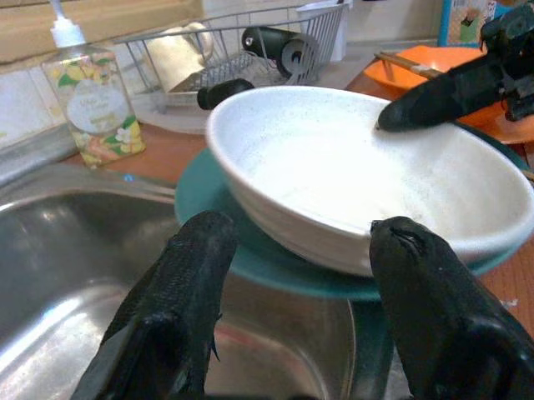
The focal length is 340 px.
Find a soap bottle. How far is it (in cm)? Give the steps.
Pixel: (82, 74)
Opposite edges: (55, 93), (117, 66)
Span in pixels = √((117 - 55)² + (93 - 66)²) = 68 px
Real span ≈ 7.2 cm
Depth = focal length × real span / span in pixels = 340 × 7.2 / 68 = 36.0 cm
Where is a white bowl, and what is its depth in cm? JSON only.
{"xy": [310, 168], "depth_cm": 23.8}
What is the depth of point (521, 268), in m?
0.194
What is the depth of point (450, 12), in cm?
56.1
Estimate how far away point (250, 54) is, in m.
0.644
